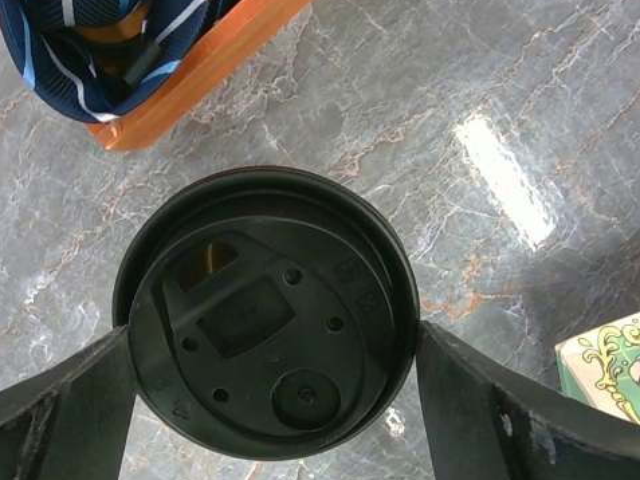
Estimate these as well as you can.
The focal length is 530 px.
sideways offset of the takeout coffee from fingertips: Left by 0.3 cm
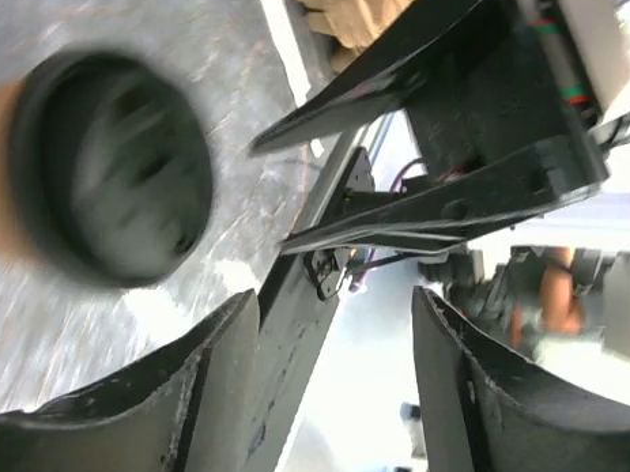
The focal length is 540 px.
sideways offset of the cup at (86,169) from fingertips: Left by 7.4 cm
